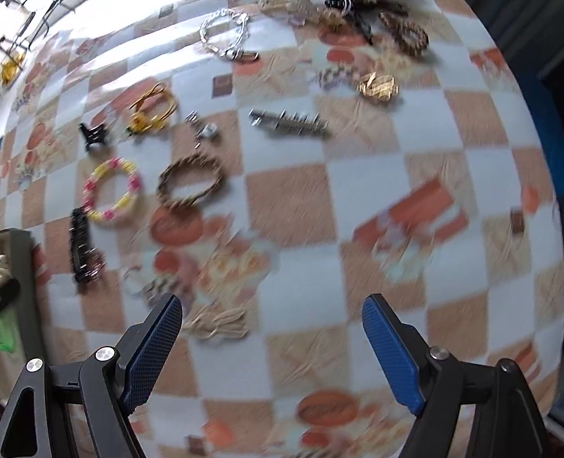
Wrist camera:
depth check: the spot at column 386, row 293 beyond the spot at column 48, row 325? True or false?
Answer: false
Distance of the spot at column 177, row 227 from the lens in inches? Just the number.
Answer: 8.5
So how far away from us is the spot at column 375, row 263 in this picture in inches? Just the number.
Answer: 7.7
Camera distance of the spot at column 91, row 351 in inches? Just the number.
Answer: 8.5
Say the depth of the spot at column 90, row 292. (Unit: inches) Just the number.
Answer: 8.7
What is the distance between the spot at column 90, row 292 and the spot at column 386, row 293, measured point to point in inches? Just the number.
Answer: 10.8
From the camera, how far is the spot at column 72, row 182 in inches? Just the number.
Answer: 9.3
